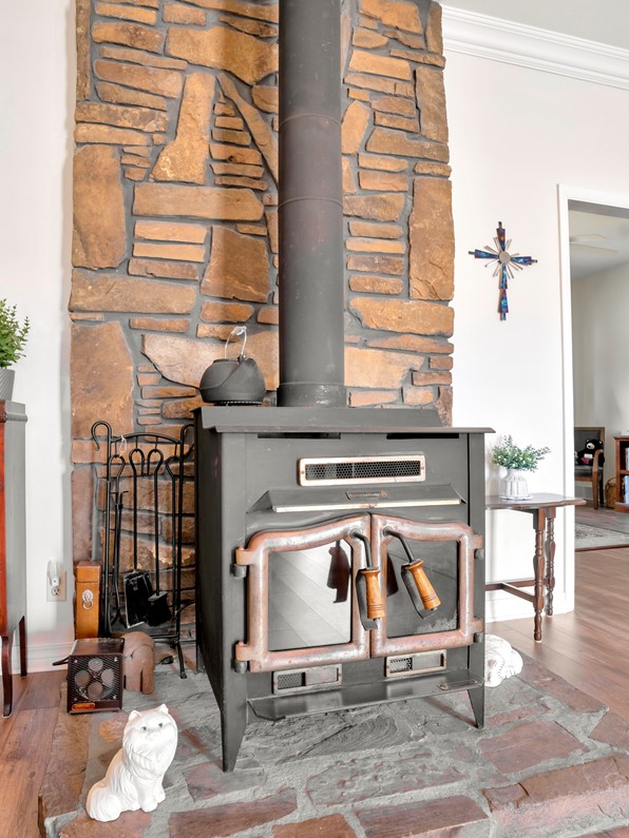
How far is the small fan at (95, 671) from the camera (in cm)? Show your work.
Opposite edges: (95, 638), (95, 711)
Actual size ≈ 21.5 cm
Apparent size = 711 − 638 = 73 px
Focal length ≈ 510 px
Depth = focal length × actual size ÷ apparent size = 510 × 21.5 ÷ 73 = 150.2 cm
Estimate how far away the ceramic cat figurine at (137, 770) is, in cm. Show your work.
Opposite edges: (164, 704), (102, 822)
Actual size ≈ 28.7 cm
Apparent size = √((164 − 102)² + (822 − 704)²) = 133 px
Depth = focal length × actual size ÷ apparent size = 510 × 28.7 ÷ 133 = 110.1 cm
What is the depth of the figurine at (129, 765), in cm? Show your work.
Opposite edges: (164, 704), (103, 823)
Actual size ≈ 28.7 cm
Apparent size = √((164 − 103)² + (823 − 704)²) = 134 px
Depth = focal length × actual size ÷ apparent size = 510 × 28.7 ÷ 134 = 109.2 cm
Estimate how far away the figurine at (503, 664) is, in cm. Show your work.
Opposite edges: (493, 634), (493, 688)
Actual size ≈ 17.8 cm
Apparent size = 688 − 634 = 54 px
Depth = focal length × actual size ÷ apparent size = 510 × 17.8 ÷ 54 = 168.1 cm
